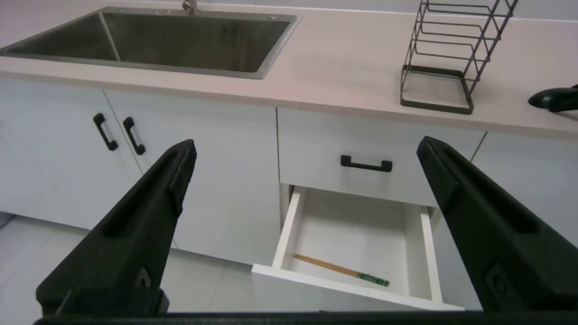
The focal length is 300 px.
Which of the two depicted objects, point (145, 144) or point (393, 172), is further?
point (145, 144)

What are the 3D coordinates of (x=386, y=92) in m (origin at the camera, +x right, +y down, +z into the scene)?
(0.185, -0.142, 0.553)

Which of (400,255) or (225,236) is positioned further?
(225,236)

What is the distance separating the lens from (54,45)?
0.831 meters

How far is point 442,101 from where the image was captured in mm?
522

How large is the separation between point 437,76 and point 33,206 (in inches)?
52.86

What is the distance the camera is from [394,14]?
92.1 centimetres

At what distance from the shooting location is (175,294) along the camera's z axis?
40.37 inches

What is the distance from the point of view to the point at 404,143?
561mm

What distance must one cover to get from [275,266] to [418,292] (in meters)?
0.313

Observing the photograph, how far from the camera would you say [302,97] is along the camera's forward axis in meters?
0.540

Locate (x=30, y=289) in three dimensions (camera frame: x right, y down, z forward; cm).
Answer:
(-90.6, 42.5, 105.4)

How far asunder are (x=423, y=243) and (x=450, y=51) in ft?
1.508

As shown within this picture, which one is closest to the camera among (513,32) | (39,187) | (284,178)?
(284,178)

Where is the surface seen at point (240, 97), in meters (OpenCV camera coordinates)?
(-0.086, -0.133, 0.550)

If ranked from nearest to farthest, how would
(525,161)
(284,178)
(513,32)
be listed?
(525,161) → (284,178) → (513,32)

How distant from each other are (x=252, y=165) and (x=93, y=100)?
379 millimetres

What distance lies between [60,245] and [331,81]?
1.219 meters

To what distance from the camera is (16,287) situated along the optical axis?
1059 mm

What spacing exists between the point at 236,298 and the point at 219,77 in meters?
0.749

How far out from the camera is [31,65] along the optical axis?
66.5 cm

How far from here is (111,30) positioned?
1003mm

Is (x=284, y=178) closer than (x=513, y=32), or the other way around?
(x=284, y=178)
